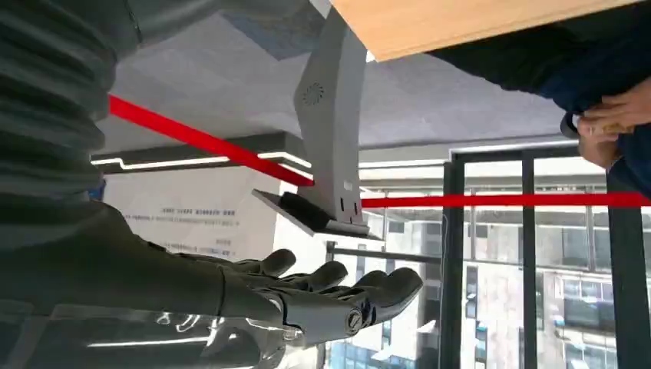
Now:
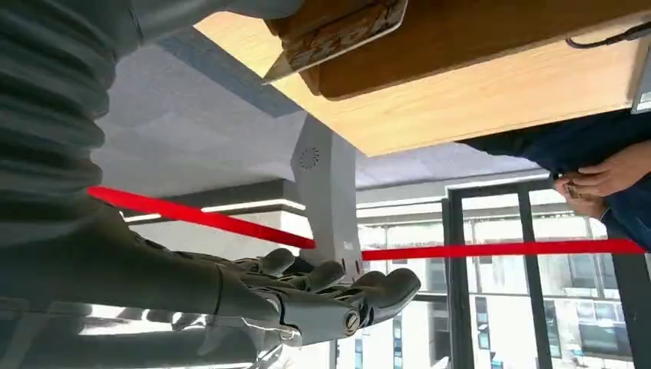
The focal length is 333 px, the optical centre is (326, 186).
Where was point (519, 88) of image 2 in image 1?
out of view
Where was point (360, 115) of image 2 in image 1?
out of view
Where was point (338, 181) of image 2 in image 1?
[341, 121]
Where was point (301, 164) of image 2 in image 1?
[304, 100]
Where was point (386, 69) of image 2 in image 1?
out of view
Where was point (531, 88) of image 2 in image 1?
out of view
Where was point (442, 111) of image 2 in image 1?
out of view
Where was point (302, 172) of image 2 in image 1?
[306, 109]
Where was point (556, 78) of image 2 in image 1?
out of view
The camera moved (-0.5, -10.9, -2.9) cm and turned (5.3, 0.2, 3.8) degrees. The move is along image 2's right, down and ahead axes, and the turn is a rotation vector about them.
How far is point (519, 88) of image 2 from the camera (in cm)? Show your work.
Match in image 1: out of view, so can't triangulate
Estimated depth ≈ 39.1 cm
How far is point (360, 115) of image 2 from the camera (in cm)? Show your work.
Match in image 1: out of view, so can't triangulate
Estimated depth ≈ 46.5 cm
